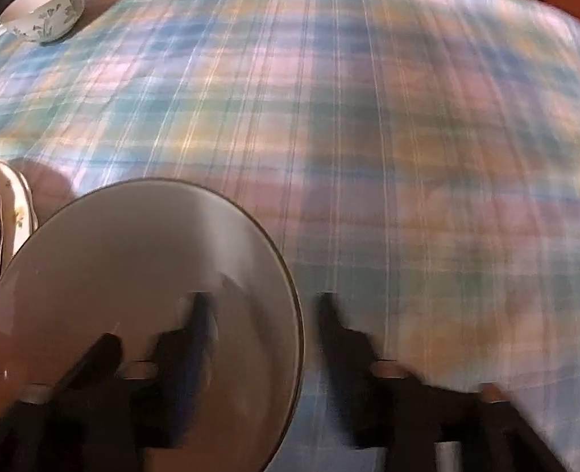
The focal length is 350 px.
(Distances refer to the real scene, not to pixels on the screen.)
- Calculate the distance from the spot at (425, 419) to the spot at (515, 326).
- Best guess: 147 mm.
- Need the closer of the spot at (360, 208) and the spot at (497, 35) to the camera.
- The spot at (360, 208), by the look of it.
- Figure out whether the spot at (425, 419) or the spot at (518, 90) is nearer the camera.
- Looks like the spot at (425, 419).
